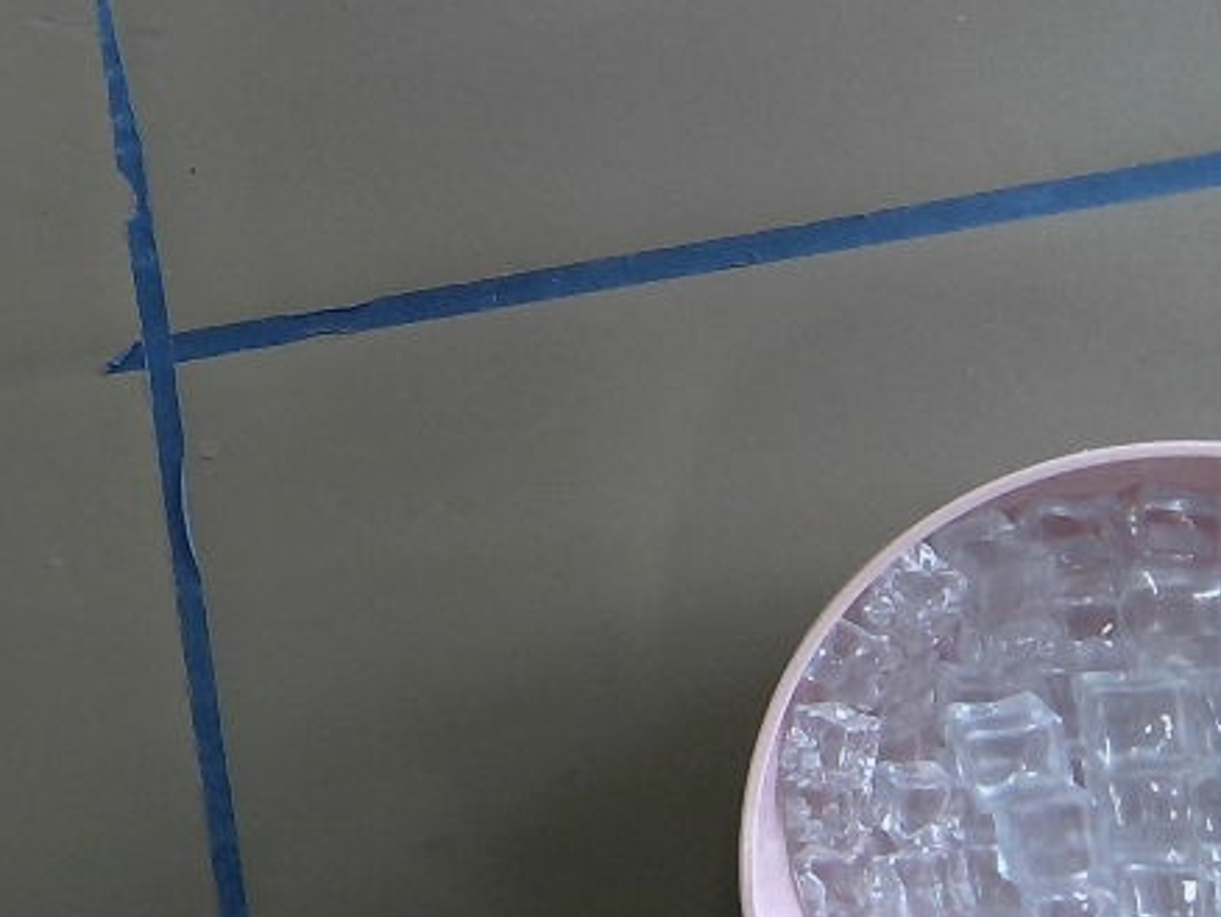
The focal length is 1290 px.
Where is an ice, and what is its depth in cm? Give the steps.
Position in the image: (1007, 742)
Endpoints: (956, 757), (1060, 728)
Apparent size = sqrt((1060 - 956)**2 + (757 - 728)**2) = 108 px
Real size ~ 2.8 cm
Distance from the camera = focal length * real size / apparent size = 1290 * 2.8 / 108 = 33.4 cm
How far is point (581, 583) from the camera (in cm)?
40.9
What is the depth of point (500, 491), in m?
0.414
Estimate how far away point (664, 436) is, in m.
0.406
